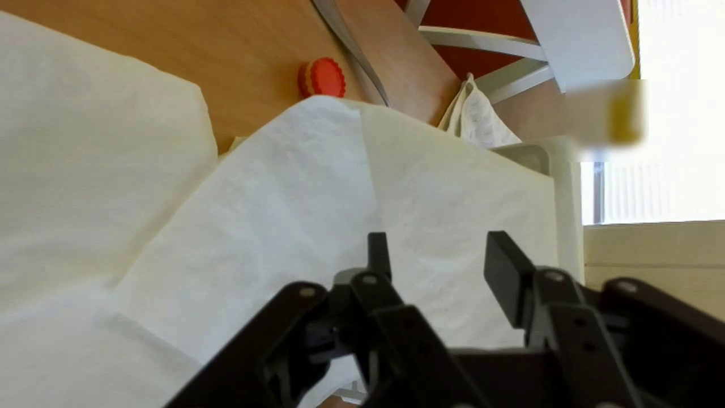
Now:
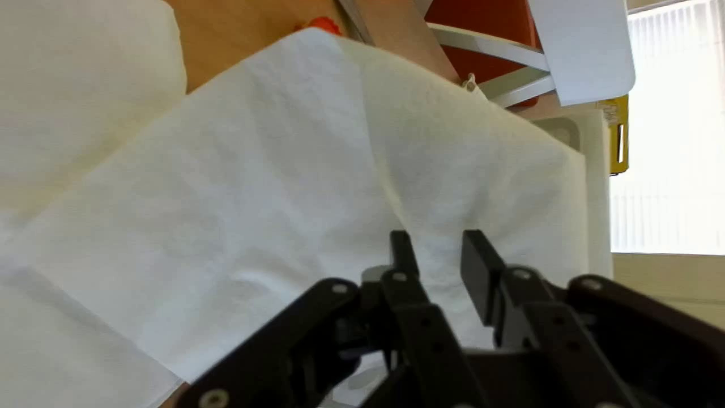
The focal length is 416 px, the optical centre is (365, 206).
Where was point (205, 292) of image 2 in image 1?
[246, 314]
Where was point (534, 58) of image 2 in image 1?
[532, 50]
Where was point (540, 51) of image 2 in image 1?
[537, 43]
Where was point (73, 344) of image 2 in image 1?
[153, 365]
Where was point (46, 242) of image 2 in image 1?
[129, 293]
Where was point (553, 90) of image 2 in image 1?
[552, 79]
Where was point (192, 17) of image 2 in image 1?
[214, 82]
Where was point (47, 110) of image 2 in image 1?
[123, 197]
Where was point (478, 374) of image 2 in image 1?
on the gripper
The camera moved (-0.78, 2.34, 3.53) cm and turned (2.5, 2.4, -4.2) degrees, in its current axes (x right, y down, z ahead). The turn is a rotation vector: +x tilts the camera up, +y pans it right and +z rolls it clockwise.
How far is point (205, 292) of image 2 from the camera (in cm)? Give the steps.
Same point in image 1: (246, 314)
Lens distortion: small
Corrected for the turn = (246, 314) rotated by (-2.5, -2.4, 4.2) degrees = (217, 325)
Shift in y = 325 - 292 = 33 px
Pixels from centre = 325 - 206 = 119 px
Depth = (focal length * move down - pixels from centre * move ahead) / shift = (416 * 2.34 - 119 * 3.53) / 33 = (973.44 - 420.07) / 33 = 553.37 / 33 = 16.8 cm
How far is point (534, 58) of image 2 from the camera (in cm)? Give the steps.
Same point in image 1: (532, 50)
Lens distortion: small
Corrected for the turn = (532, 50) rotated by (-2.5, -2.4, 4.2) degrees = (520, 84)
Shift in y = 84 - 58 = 26 px
Pixels from centre = 84 - 206 = -122 px
Depth = (focal length * move down - pixels from centre * move ahead) / shift = (416 * 2.34 - (-122) * 3.53) / 26 = (973.44 - (-430.66)) / 26 = 1404.1 / 26 = 54.0 cm
